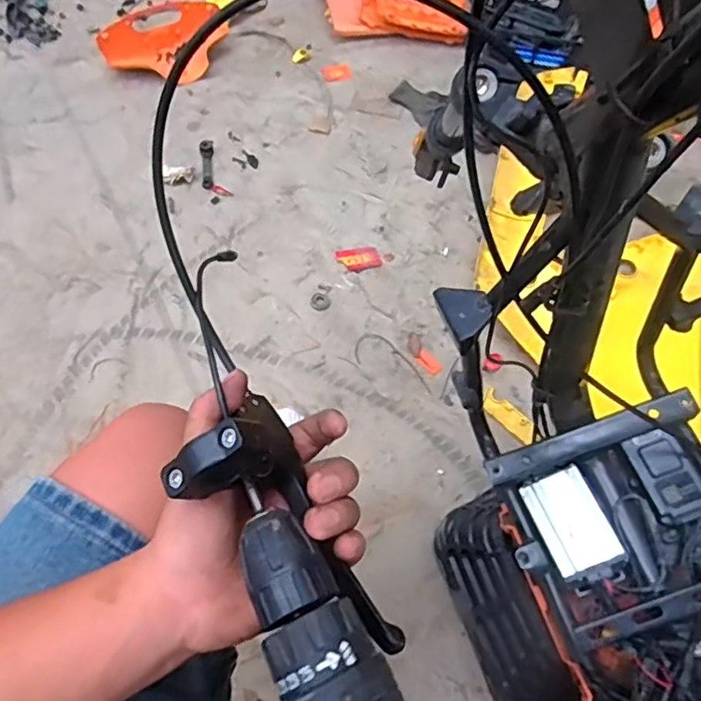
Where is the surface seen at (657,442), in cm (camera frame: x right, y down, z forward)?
(32.3, 9.7, 64.0)

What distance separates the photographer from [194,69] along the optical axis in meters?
1.414

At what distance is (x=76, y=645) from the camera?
29.1 cm

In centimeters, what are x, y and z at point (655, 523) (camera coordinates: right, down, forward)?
(31.0, 17.6, 61.9)

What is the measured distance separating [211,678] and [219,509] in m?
0.196

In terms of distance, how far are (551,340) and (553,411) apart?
146 millimetres

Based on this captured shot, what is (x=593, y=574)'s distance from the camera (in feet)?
1.970

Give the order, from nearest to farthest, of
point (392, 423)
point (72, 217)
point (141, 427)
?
point (141, 427), point (392, 423), point (72, 217)

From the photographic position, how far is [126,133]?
133.4 centimetres

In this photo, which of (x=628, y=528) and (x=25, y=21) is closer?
(x=628, y=528)

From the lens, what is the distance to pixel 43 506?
374mm

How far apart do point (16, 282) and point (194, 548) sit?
95.9 centimetres

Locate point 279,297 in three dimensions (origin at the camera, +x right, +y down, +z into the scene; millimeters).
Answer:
(-131, -97, 1117)

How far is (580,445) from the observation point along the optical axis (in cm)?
66.3

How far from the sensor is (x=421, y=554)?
35.04 inches

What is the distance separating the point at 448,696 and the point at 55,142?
1.293 meters

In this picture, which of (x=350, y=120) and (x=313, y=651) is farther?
(x=350, y=120)

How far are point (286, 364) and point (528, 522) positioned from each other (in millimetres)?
532

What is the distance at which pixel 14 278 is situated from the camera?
3.565 ft

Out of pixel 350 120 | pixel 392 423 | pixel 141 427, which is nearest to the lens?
pixel 141 427

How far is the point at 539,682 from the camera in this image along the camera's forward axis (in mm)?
680

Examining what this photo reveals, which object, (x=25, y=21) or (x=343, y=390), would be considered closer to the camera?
(x=343, y=390)

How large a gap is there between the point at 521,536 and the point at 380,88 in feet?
3.824
